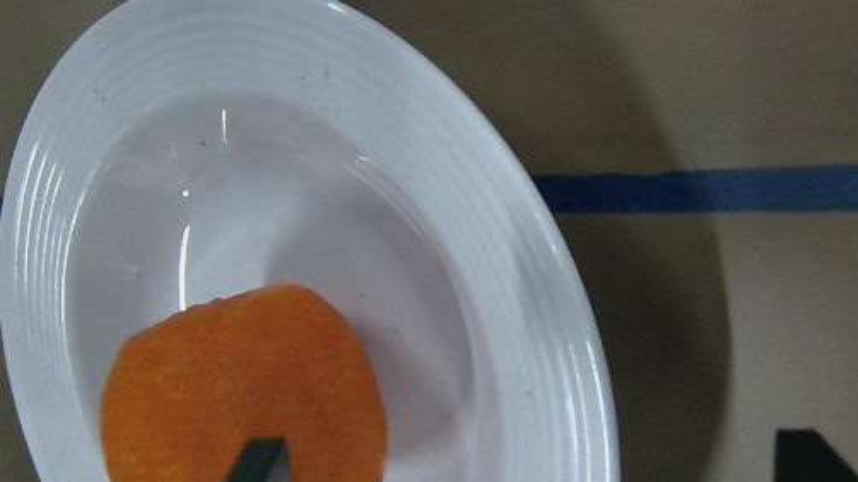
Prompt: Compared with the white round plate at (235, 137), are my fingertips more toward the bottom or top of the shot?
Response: Bottom.

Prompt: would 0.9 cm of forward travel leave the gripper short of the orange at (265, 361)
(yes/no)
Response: Yes.

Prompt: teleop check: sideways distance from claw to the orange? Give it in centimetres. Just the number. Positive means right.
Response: -5.7

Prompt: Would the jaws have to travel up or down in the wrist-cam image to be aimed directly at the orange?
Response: up

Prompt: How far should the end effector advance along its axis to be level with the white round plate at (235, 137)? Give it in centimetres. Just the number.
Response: 7.3

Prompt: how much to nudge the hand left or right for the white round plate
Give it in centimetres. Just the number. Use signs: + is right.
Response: -7.8

